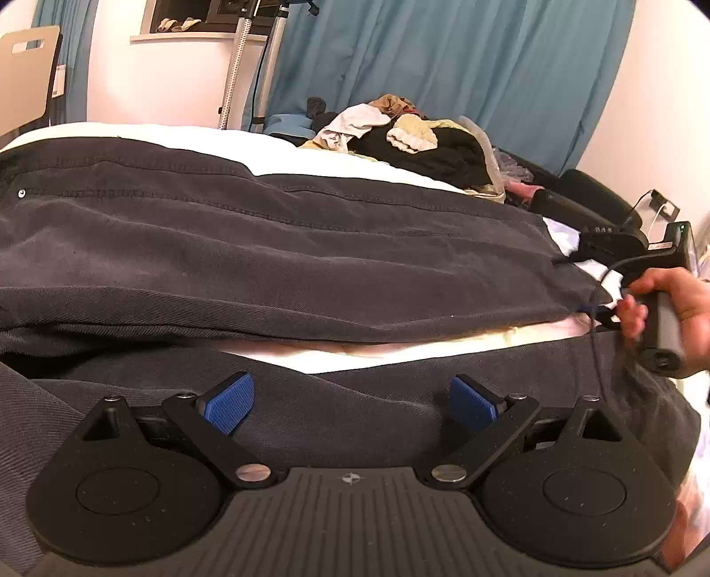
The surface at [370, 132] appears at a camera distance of 1030 millimetres.
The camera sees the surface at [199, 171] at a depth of 279 millimetres.
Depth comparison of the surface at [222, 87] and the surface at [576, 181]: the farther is the surface at [576, 181].
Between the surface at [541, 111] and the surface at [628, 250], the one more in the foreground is the surface at [628, 250].
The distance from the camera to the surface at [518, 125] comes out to 1373 millimetres.
